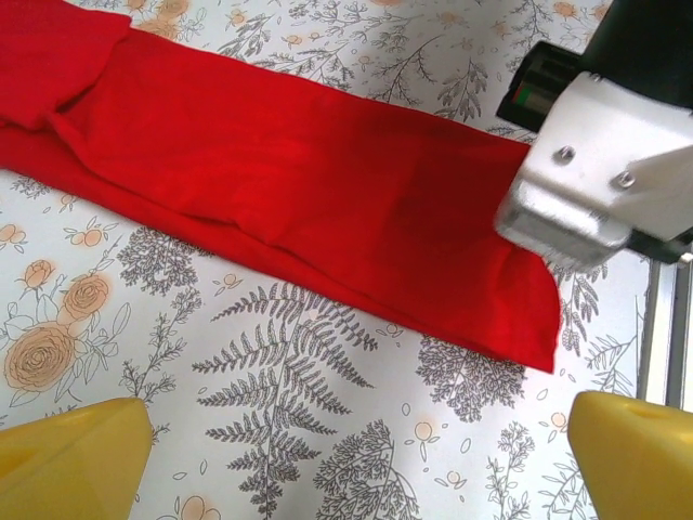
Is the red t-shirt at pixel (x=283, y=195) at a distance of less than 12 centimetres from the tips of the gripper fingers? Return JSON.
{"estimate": false}
